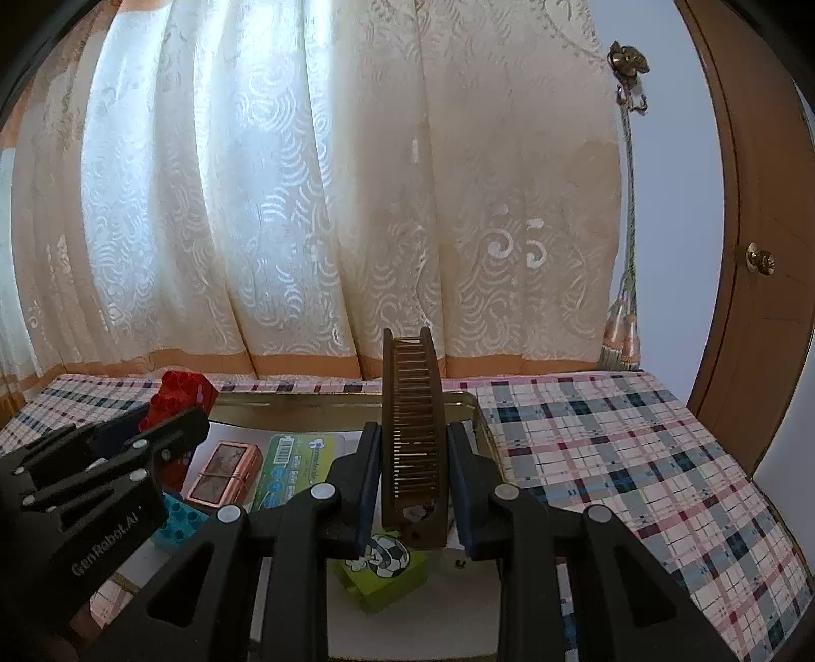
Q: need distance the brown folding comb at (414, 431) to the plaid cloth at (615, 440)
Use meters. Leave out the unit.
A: 0.240
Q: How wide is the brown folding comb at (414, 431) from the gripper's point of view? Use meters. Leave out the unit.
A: 0.023
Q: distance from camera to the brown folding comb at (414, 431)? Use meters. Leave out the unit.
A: 0.114
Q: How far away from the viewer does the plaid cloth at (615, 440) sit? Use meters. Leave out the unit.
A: 0.244
